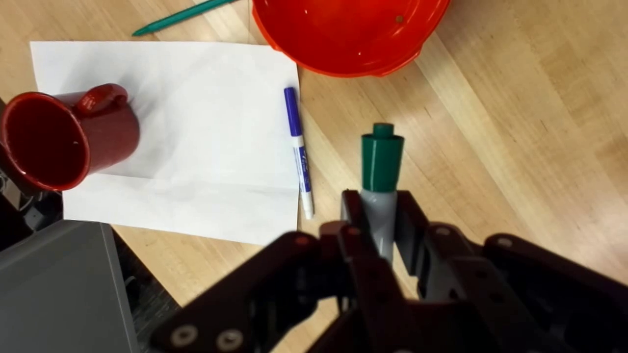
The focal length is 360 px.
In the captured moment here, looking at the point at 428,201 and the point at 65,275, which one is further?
the point at 65,275

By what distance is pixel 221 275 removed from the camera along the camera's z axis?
430mm

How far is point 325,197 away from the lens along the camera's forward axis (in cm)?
37.6

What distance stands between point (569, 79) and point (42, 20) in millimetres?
509

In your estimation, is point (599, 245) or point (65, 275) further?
point (65, 275)

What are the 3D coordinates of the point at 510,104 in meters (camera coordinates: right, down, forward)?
(0.173, -0.064, 0.317)

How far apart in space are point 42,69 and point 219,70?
20.5 centimetres

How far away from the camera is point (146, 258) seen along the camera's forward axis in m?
0.443

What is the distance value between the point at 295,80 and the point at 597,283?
288 mm

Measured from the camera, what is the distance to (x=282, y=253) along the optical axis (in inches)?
4.37

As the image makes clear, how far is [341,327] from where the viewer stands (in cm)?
8.5

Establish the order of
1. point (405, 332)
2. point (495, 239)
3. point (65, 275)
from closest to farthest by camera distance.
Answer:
point (405, 332) → point (495, 239) → point (65, 275)

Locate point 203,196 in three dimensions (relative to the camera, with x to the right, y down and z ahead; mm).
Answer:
(-123, 22, 399)

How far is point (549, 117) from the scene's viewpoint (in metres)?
0.315

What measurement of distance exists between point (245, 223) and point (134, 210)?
13.9cm

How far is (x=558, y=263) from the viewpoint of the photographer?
0.109 m

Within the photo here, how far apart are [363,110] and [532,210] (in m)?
0.188

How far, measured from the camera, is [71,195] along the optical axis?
1.425 feet

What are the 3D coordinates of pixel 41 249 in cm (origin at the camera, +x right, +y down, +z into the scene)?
(-88.0, 23.4, 116.1)

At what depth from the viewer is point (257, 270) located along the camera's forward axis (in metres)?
0.102

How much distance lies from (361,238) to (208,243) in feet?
1.098

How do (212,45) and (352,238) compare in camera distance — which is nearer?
(352,238)

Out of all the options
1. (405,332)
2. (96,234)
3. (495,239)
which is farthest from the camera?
(96,234)
